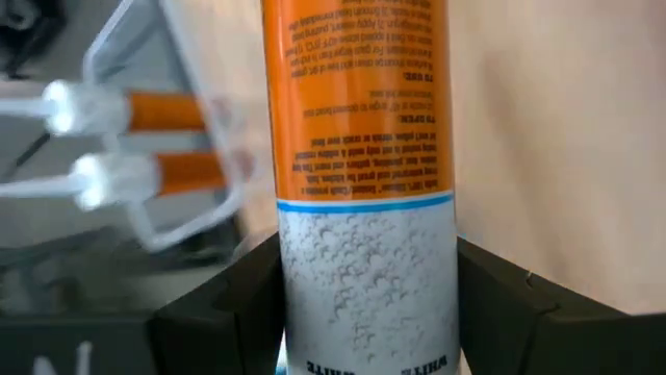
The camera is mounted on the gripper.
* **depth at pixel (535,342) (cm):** 6.1
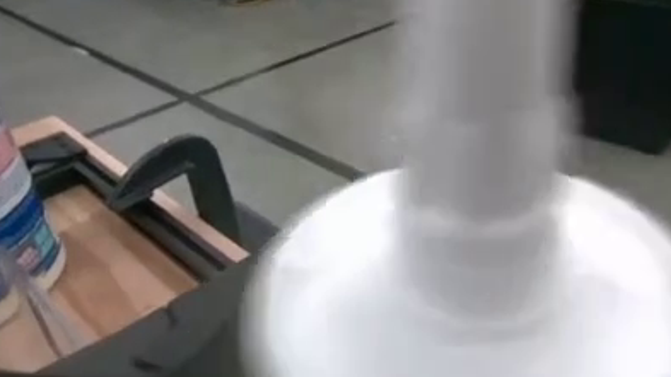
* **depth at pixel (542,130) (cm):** 5.1
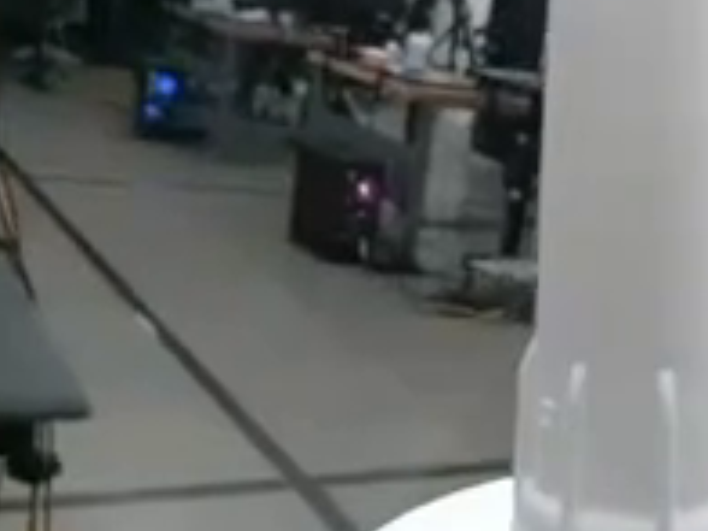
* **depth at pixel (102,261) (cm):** 484.5
